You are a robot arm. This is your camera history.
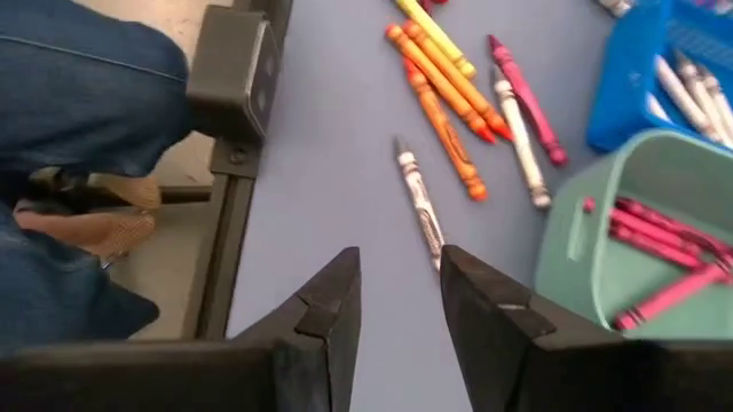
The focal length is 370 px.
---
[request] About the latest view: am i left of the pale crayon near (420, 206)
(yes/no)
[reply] Yes
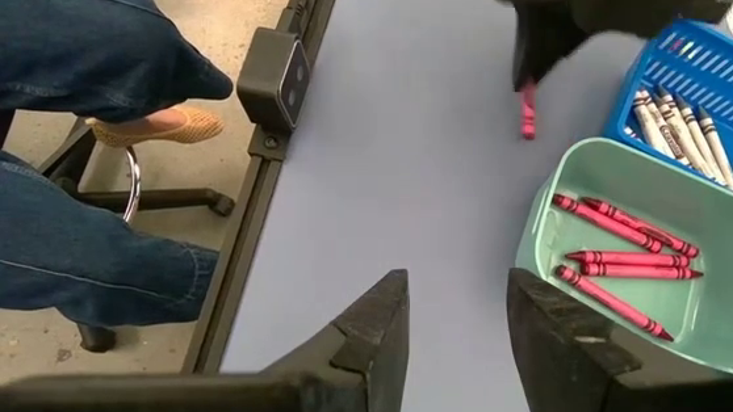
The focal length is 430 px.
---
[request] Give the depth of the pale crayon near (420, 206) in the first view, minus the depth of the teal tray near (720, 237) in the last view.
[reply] -9.0 centimetres
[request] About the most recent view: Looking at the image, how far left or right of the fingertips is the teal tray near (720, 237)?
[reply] Right: 19.4 centimetres
